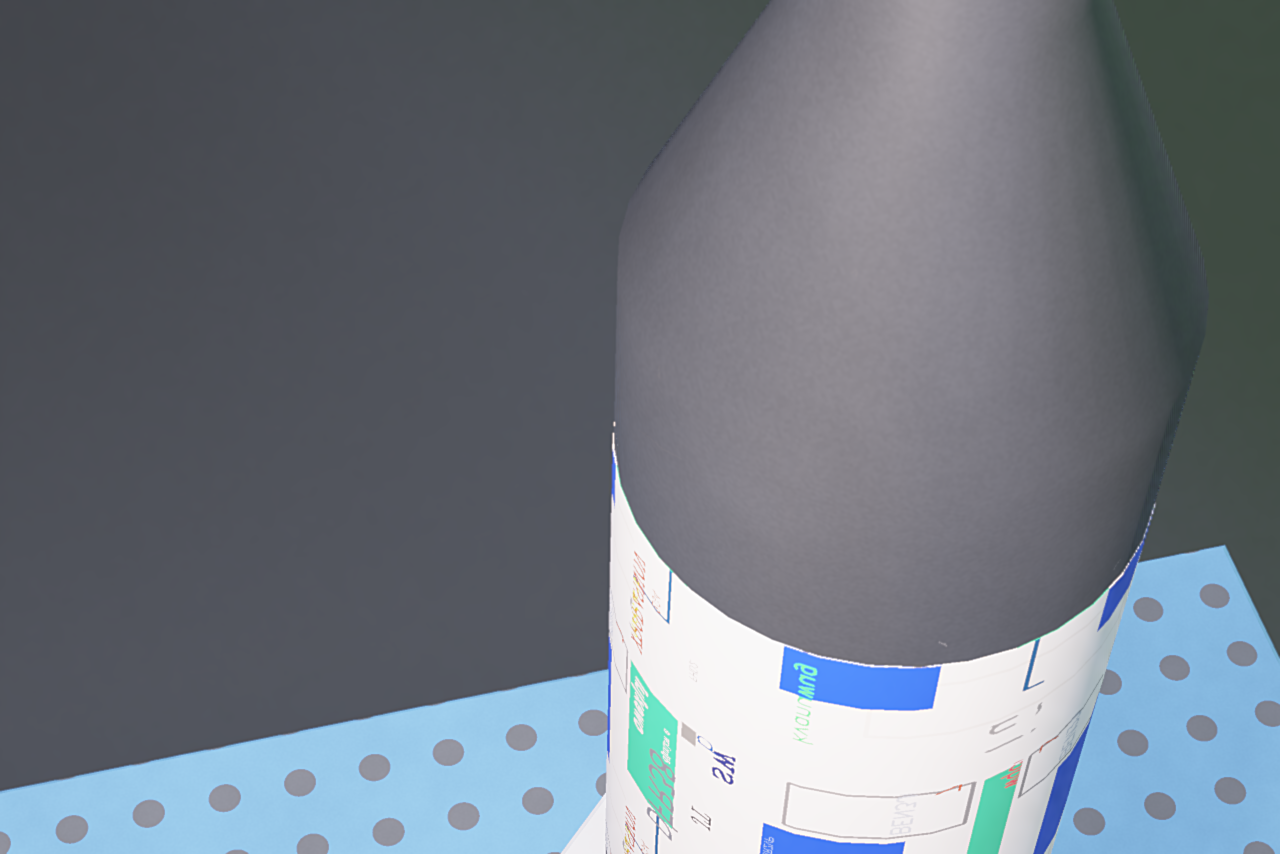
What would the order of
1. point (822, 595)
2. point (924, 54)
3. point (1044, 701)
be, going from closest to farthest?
point (924, 54), point (822, 595), point (1044, 701)

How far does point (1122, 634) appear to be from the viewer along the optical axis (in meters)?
0.792

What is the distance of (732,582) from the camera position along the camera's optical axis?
13.02 inches

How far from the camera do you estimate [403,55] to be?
1994 mm

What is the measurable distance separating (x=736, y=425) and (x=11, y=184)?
1671mm

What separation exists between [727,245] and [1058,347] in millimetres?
41

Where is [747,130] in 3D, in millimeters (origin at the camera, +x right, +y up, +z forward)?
(13, 35, 299)

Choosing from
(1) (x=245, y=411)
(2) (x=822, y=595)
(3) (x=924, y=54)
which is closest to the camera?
(3) (x=924, y=54)

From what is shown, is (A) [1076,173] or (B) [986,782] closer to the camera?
(A) [1076,173]

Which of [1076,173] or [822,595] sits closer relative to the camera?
[1076,173]

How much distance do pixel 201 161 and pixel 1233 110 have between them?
793 millimetres

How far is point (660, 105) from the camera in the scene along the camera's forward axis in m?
1.965

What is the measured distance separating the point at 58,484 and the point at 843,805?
1.429m

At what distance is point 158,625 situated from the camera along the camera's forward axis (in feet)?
5.437

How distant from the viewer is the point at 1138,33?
2027mm

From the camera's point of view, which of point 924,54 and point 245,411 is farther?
point 245,411

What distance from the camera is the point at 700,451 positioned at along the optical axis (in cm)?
31.6

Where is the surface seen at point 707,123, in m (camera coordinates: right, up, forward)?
(0.008, 0.037, 0.309)

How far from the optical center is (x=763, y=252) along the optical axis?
0.299 meters

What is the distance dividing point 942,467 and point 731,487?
0.092 feet

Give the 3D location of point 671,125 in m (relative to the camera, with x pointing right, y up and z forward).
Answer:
(0.024, 0.231, 1.952)

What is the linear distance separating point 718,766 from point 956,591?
0.061m

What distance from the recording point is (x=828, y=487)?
0.306 metres
